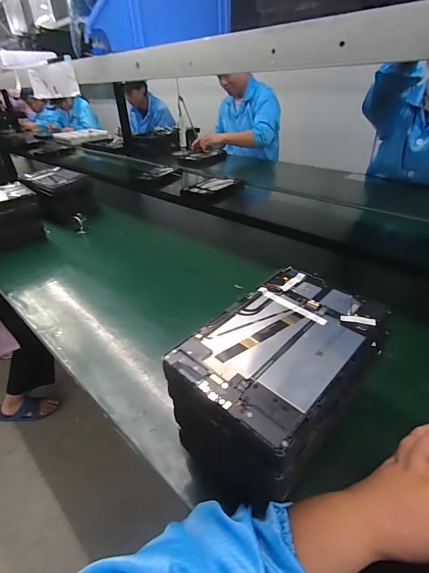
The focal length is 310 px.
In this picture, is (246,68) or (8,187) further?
(8,187)

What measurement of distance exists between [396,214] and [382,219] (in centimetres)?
5.3

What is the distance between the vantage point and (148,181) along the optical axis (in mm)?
1582

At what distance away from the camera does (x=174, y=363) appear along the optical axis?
0.314 m

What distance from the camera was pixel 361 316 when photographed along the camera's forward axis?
0.366 m

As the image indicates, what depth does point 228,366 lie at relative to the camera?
310 millimetres

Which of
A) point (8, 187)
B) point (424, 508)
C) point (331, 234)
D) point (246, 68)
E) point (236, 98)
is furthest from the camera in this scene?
point (236, 98)

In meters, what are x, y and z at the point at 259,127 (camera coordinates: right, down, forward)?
(0.250, -0.877, 1.771)

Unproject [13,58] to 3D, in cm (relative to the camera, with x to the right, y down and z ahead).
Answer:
(-74.3, -83.6, 116.2)

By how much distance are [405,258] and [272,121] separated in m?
1.158

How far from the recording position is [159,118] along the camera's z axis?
8.539ft

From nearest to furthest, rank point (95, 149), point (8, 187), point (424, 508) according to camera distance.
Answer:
point (424, 508)
point (8, 187)
point (95, 149)

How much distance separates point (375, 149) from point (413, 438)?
1.317m

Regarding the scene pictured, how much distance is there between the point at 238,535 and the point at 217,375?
0.449 feet

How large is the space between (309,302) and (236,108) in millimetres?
1922

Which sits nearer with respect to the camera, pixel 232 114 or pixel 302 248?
pixel 302 248

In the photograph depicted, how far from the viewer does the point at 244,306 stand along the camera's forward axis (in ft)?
1.279

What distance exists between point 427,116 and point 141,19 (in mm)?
1023

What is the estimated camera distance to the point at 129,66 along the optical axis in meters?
0.668

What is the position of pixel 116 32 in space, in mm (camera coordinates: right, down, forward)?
(-220, -571, 718)

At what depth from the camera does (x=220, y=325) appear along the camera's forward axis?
1.184 ft

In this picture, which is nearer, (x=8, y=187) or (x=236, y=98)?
(x=8, y=187)

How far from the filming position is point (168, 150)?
204.5 centimetres
